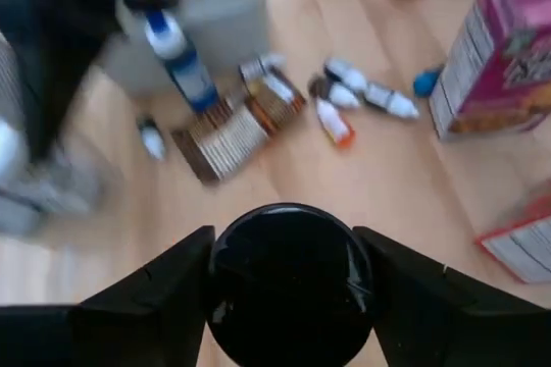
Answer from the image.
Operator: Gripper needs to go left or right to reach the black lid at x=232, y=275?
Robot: Hmm, left.
